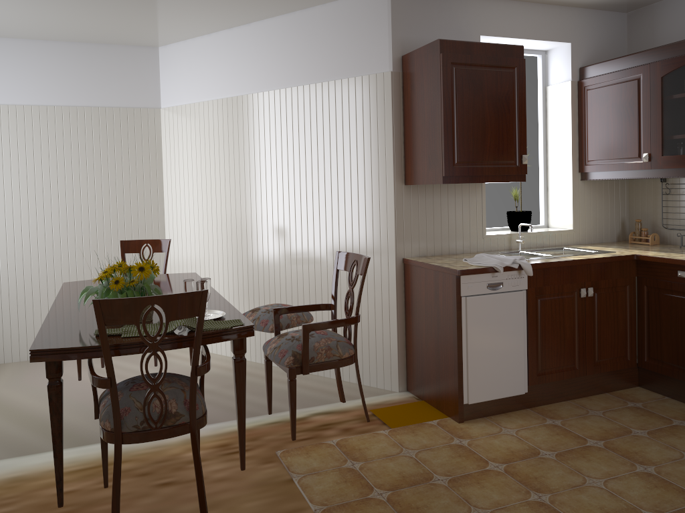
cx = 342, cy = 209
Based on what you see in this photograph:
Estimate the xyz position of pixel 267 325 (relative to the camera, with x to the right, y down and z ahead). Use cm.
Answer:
(-39, 61, 309)

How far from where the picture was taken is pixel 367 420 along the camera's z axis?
8.68ft

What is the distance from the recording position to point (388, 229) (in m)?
3.60

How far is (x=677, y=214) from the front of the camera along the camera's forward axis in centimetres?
390

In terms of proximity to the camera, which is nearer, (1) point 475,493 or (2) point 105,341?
(2) point 105,341

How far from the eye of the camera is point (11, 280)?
4.47 metres

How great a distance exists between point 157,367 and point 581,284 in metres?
2.92

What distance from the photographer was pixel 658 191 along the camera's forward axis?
403 centimetres

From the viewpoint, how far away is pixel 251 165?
4262 millimetres

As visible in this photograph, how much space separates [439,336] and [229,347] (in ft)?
6.20

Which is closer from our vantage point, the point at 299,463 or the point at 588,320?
the point at 299,463

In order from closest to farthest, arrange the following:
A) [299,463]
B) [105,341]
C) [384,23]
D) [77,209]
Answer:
[105,341] < [299,463] < [384,23] < [77,209]

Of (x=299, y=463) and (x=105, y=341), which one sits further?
(x=299, y=463)

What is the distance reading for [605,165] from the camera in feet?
12.7

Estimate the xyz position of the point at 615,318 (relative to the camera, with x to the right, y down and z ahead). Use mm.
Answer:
(1603, 644, 3469)

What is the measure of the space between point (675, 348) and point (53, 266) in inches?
169

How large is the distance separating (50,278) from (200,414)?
3188mm

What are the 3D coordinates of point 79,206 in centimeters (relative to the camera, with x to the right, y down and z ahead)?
(-206, -2, 464)

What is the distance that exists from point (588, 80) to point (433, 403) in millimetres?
2361

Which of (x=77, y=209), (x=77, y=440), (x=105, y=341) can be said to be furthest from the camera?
(x=77, y=209)

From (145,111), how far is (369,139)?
84.2 inches

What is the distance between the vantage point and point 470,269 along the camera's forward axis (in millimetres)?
3055

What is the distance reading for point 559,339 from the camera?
3317mm
